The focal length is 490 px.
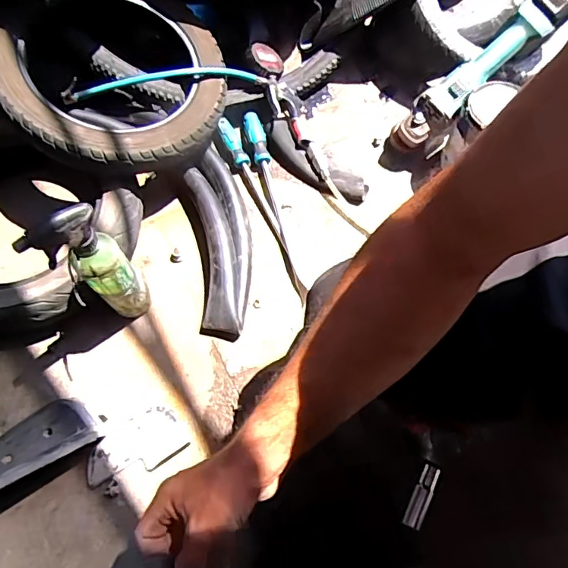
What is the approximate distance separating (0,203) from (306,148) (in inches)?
20.80

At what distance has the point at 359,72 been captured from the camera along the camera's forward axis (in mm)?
922

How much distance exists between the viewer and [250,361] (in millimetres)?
737

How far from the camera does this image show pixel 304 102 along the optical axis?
0.896 m

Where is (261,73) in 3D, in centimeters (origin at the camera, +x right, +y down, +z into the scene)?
(-3.9, -36.2, 83.2)

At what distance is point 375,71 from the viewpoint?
36.22 inches

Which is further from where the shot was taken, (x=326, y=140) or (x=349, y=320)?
(x=326, y=140)

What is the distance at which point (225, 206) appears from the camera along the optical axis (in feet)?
2.624

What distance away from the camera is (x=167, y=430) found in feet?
2.286

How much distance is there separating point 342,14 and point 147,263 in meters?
0.565

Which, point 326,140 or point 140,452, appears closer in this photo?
point 140,452

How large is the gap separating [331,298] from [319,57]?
65.9 centimetres

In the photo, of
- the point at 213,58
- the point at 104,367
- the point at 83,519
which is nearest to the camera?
the point at 83,519

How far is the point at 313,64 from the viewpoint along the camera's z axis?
895mm

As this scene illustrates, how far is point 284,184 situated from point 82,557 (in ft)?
2.042

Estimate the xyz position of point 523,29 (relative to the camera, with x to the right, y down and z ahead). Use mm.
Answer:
(388, -412, 784)

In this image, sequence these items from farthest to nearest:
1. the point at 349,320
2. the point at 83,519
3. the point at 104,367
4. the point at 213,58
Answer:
the point at 213,58 → the point at 104,367 → the point at 83,519 → the point at 349,320

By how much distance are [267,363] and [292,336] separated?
2.16 inches

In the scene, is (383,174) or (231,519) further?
(383,174)

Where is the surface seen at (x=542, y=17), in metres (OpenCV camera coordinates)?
(0.426, -0.438, 0.795)

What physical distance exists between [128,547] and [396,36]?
916mm

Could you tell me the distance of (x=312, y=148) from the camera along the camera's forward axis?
33.09 inches

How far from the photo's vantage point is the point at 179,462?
672 mm
